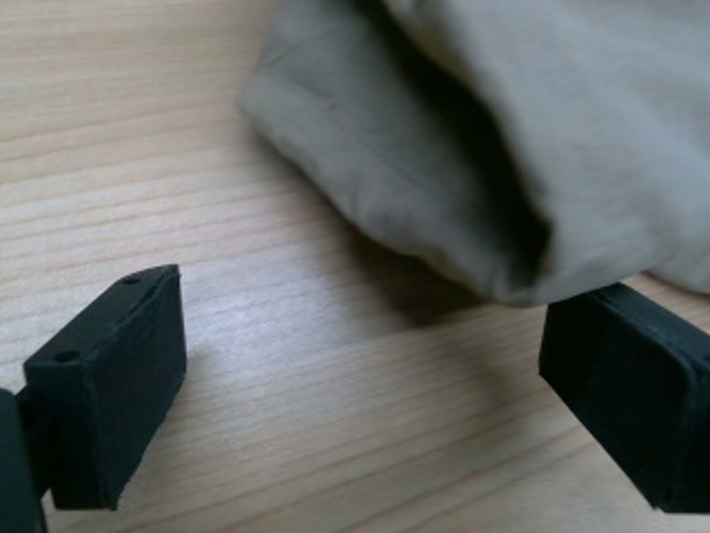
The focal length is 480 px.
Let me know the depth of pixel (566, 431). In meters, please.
It's about 0.112 m away.
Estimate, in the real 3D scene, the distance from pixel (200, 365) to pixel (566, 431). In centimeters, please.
Looks like 8.4 cm.
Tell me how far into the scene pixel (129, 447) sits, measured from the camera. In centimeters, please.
It's 7.0 cm away.
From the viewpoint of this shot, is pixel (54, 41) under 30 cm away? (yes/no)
yes
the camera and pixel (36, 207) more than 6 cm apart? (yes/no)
yes
